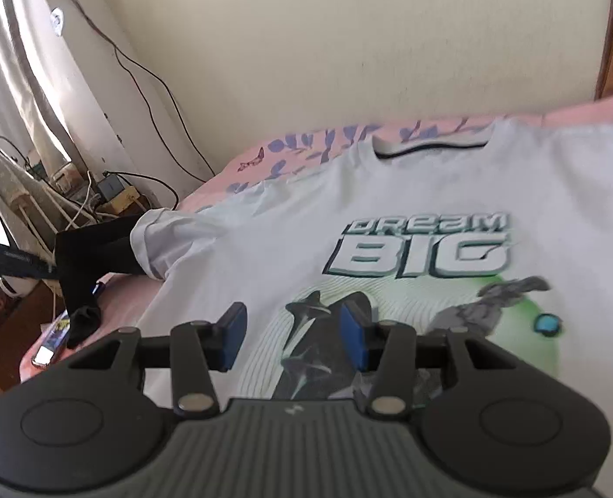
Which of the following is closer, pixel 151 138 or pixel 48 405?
pixel 48 405

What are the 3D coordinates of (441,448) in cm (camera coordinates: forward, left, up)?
(4.4, -2.3, -3.4)

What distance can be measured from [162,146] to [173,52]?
0.763 ft

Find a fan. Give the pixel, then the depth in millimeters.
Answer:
[15,187], 559 millimeters

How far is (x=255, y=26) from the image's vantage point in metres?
0.384

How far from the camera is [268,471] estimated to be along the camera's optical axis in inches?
1.62

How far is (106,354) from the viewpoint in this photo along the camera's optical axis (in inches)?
2.84

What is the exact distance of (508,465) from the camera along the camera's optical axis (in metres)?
0.037

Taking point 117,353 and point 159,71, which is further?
point 159,71

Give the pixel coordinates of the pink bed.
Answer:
[299, 143]

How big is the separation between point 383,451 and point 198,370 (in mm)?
44

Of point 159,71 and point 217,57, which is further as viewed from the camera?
point 159,71

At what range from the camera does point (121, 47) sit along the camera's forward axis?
54.3 cm

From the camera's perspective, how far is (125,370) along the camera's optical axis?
0.064 metres

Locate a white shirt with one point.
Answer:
(430,196)

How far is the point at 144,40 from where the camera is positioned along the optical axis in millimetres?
519

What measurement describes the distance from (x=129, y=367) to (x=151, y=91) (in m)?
0.742

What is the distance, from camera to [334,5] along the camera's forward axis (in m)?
0.311

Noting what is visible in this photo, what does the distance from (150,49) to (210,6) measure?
22.7cm

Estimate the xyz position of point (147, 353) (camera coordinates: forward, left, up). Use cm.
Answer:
(7.9, 4.3, -2.9)
